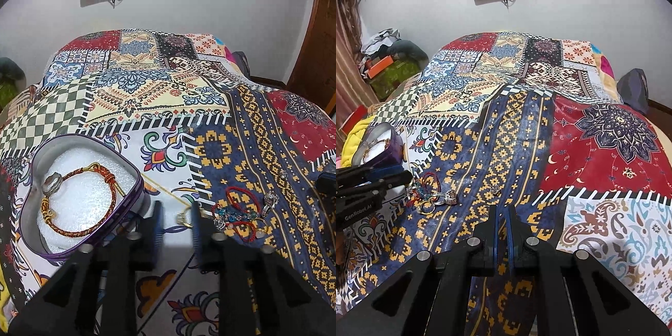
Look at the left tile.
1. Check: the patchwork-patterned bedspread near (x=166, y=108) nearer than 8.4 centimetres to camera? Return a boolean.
False
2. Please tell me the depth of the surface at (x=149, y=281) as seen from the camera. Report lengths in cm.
8.7 centimetres.
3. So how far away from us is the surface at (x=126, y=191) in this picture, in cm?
10.4 centimetres.
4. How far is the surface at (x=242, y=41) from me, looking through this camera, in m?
1.042 metres.
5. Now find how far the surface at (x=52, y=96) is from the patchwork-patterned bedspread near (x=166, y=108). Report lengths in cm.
18.0 centimetres.
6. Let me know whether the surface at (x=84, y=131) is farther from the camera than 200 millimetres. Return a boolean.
False
